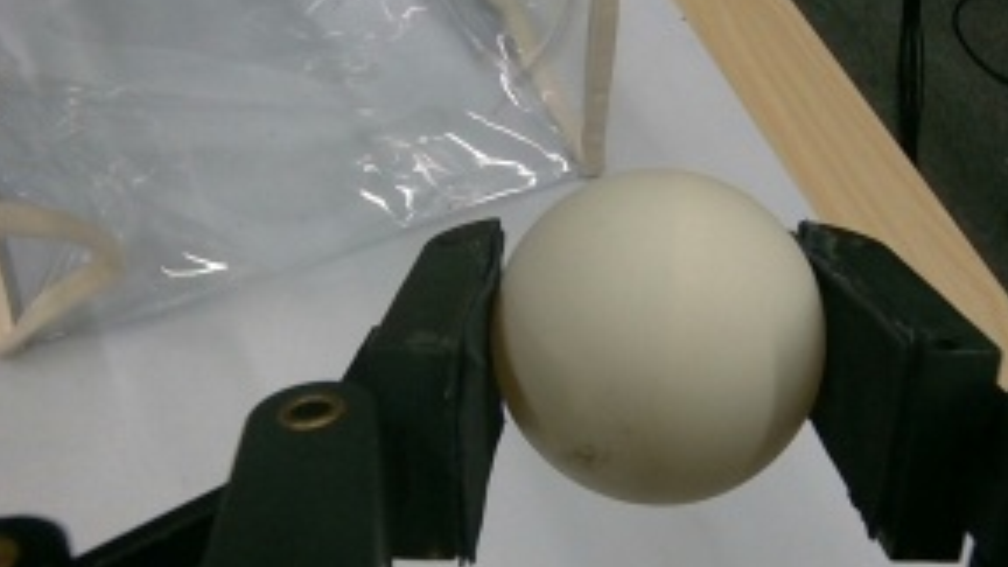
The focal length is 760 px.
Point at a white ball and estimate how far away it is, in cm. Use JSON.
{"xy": [656, 309], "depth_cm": 7.8}
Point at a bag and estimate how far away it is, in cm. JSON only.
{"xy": [225, 61], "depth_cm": 34.2}
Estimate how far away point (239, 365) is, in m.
0.28
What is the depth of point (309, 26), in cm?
36.1
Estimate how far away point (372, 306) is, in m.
0.31
